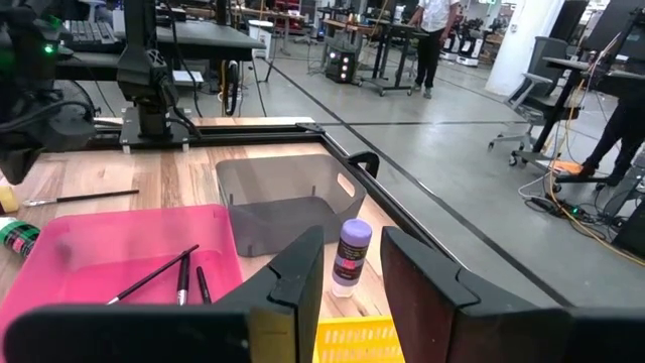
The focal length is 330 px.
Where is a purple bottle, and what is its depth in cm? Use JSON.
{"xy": [357, 230], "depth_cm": 35.7}
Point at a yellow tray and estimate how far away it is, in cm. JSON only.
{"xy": [355, 339], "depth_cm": 31.1}
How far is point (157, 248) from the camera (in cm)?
40.7
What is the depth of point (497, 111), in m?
5.020
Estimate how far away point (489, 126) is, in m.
4.336
